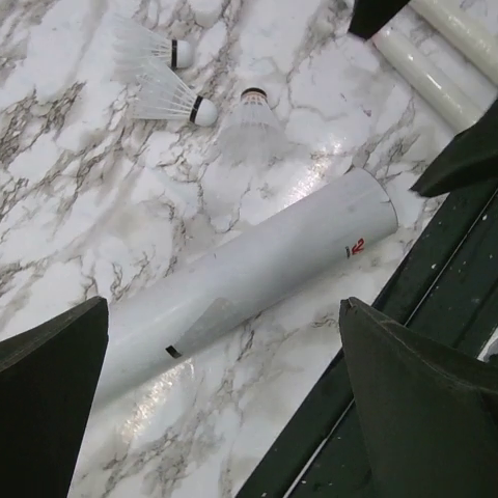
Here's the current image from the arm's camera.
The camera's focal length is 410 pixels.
Which horizontal direction in the frame should the gripper slide to line up with the white shuttlecock at (138, 46)?
left

Which way in the image, up or down, should the robot move the long white cylindrical tube at (198, 303) to put it at the white shuttlecock at (138, 46)?
up

In the photo, does the long white cylindrical tube at (198, 303) need to be moved right or left to come in line with the stationary gripper?
right

